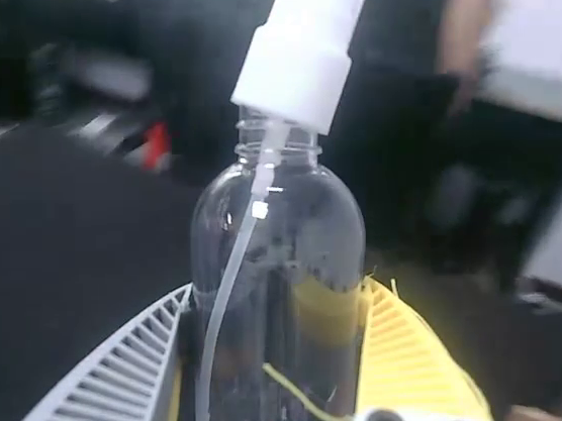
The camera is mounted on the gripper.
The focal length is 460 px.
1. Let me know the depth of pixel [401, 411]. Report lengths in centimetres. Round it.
8 centimetres
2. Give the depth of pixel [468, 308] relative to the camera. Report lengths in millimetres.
404 millimetres
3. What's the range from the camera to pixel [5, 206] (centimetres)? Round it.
38 centimetres
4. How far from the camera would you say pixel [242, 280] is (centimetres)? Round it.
10 centimetres
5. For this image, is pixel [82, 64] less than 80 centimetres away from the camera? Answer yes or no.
no
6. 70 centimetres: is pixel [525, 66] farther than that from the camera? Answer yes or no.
yes
